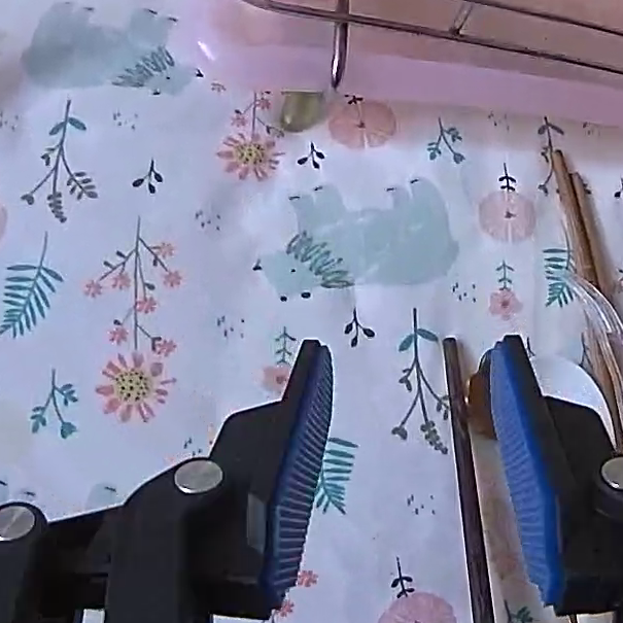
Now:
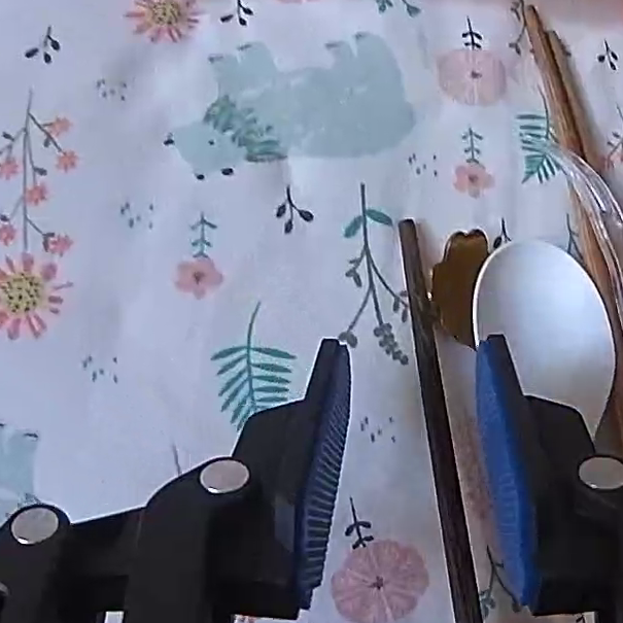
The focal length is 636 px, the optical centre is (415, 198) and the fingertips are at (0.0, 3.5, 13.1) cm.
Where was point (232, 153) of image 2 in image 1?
[309, 280]
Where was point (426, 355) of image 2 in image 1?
[462, 447]
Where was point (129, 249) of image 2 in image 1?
[223, 354]
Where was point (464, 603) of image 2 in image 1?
out of view
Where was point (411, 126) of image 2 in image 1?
[455, 259]
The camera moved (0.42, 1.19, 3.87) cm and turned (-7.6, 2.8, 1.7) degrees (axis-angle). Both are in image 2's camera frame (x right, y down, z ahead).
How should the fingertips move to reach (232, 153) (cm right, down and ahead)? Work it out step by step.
Same point in image 1: (309, 280)
Lens distortion: too large to triangulate
Depth by eye: about 15.5 cm
Right of the camera = (x - centre x) * depth / focal length = (232 - 415) * 15.5 / 636 = -4.5 cm
Down from the camera = (y - centre y) * depth / focal length = (153 - 198) * 15.5 / 636 = -1.1 cm
Offset = (right, down, depth) - fingertips = (-4.5, -1.1, 15.5) - (0.0, 3.5, 13.1) = (-4.5, -4.6, 2.4) cm
Would the fingertips close on that exact spot? no
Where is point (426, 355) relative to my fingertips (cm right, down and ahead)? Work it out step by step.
Same point in image 1: (462, 447)
Lens distortion: too large to triangulate
Depth by eye: about 15.2 cm
Right of the camera = (x - centre x) * depth / focal length = (426 - 415) * 15.2 / 636 = 0.3 cm
Down from the camera = (y - centre y) * depth / focal length = (355 - 198) * 15.2 / 636 = 3.8 cm
Offset = (right, down, depth) - fingertips = (0.3, 3.8, 15.2) - (0.0, 3.5, 13.1) = (0.3, 0.3, 2.1) cm
Would the fingertips close on that exact spot? no
